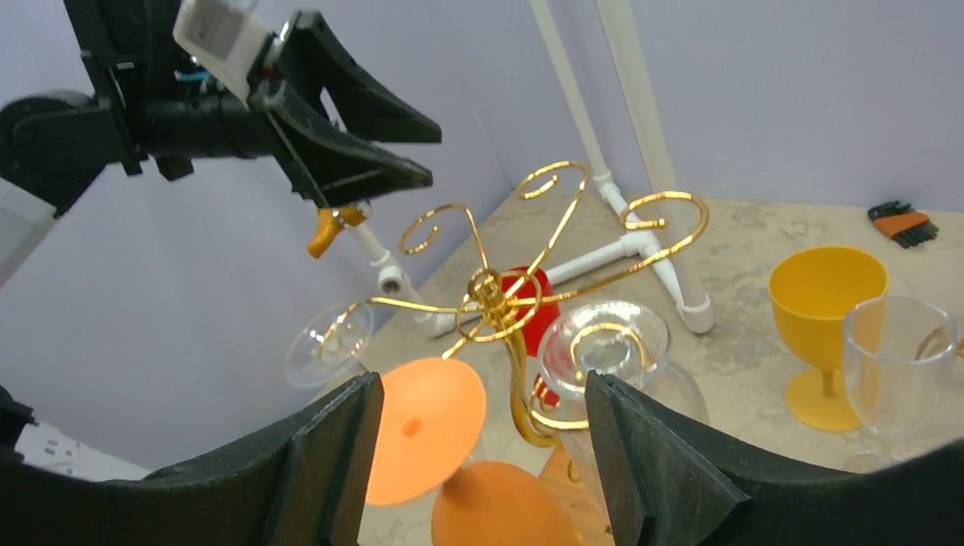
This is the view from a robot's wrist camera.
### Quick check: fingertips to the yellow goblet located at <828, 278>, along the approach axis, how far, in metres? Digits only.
0.210

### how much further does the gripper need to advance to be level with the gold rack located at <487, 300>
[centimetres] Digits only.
10.9

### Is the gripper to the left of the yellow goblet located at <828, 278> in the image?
Yes

